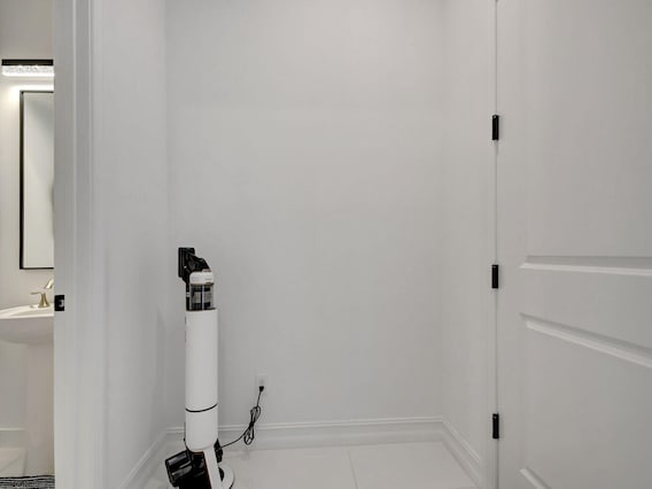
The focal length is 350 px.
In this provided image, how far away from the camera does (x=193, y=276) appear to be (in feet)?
5.14

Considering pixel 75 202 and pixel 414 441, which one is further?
pixel 414 441

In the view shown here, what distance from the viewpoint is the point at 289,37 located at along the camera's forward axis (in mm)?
2049

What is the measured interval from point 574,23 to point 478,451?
70.6 inches

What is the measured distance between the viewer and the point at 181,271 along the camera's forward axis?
163cm

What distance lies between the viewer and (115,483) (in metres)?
1.43

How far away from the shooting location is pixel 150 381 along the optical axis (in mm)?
1798

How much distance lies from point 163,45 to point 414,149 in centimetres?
157

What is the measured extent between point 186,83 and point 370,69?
3.54 ft

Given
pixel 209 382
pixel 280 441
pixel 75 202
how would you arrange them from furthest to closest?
pixel 280 441
pixel 209 382
pixel 75 202

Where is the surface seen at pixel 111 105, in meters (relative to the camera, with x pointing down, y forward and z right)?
(-0.59, 1.47, -0.91)

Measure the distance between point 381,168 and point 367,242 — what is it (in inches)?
17.9

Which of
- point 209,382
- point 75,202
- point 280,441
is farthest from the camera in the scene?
point 280,441

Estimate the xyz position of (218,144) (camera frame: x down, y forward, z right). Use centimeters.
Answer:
(-58, 202, -62)

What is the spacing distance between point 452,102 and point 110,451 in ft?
7.77

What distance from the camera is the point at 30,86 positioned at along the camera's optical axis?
2.06 metres

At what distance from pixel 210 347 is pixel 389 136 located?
153 cm

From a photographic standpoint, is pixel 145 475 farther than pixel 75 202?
Yes

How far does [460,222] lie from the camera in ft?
6.22

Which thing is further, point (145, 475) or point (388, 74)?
point (388, 74)

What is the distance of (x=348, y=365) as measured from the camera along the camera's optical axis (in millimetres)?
2056

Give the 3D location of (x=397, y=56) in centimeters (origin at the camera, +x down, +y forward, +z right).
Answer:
(-113, 210, 43)

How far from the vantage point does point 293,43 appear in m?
2.05
